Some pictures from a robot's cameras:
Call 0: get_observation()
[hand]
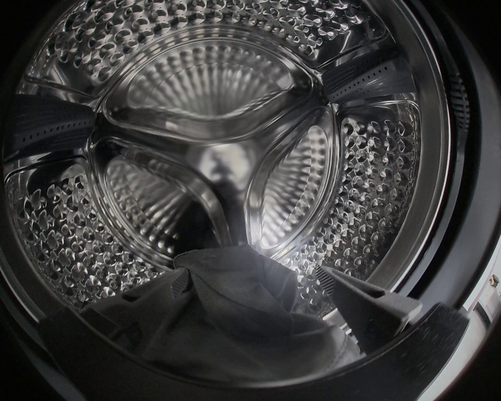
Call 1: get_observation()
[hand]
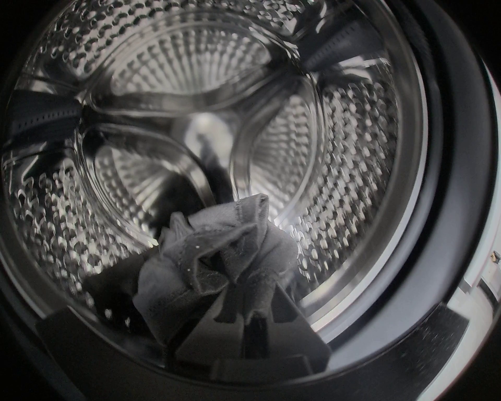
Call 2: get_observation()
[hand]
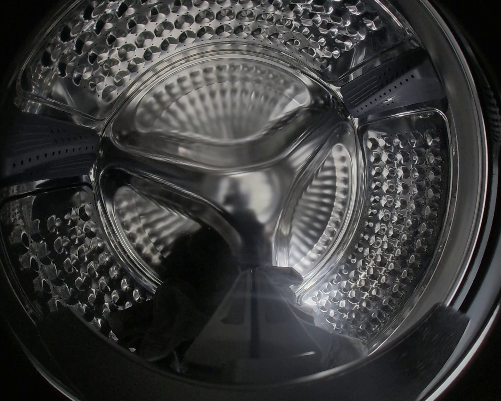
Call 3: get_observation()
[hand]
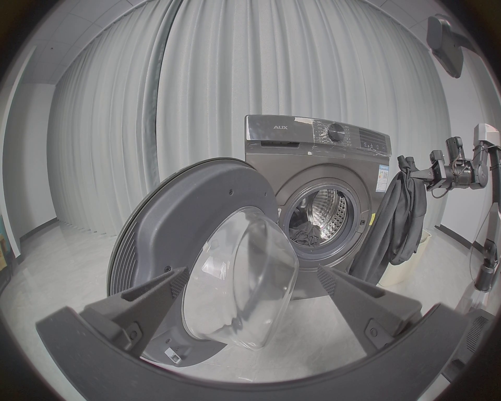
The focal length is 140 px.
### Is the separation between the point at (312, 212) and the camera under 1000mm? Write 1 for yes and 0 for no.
1

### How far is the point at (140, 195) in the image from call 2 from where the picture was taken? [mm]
175mm

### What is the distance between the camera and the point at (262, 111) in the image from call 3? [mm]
812mm

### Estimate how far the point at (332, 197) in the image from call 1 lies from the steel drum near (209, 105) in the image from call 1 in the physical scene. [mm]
265mm

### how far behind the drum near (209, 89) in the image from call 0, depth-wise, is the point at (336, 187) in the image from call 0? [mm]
94mm

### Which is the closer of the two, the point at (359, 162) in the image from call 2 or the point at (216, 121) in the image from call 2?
the point at (216, 121) in the image from call 2

